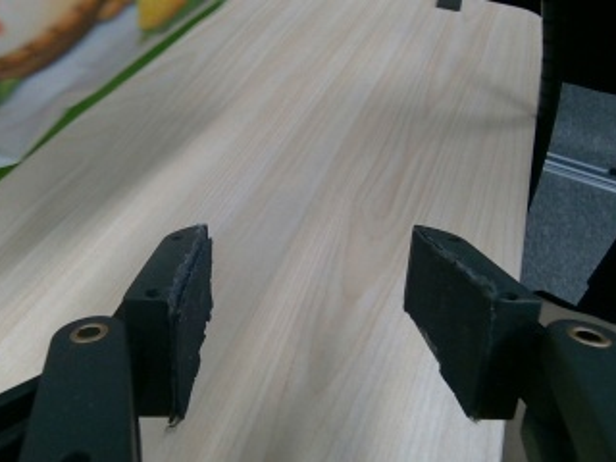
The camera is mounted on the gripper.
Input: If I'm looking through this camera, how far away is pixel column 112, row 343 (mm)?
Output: 63mm.
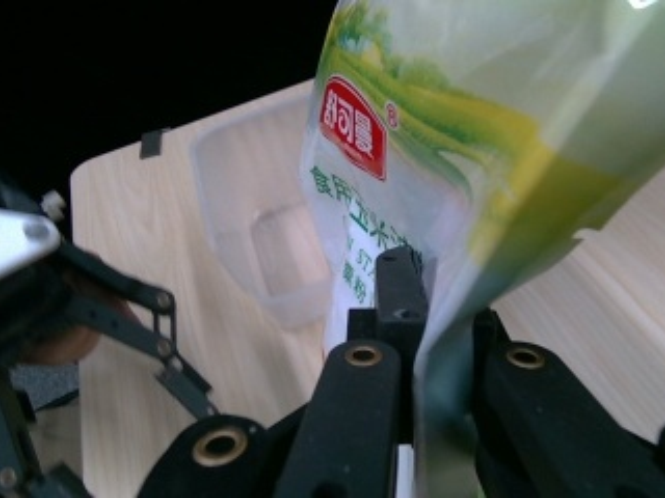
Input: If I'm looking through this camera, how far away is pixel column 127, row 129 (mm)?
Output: 876mm.
